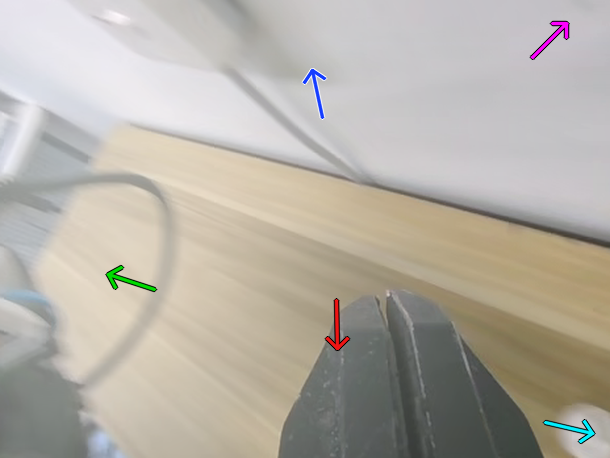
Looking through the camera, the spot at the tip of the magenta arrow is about 17.0 centimetres away.
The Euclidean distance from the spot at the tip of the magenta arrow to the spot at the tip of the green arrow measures 51.7 centimetres.
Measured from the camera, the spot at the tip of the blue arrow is 29.9 centimetres away.
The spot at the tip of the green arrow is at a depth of 57.2 centimetres.
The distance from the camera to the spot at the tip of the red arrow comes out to 7.4 centimetres.
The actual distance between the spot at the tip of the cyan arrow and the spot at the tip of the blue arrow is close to 24.0 centimetres.
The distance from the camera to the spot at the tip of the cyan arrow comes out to 22.9 centimetres.
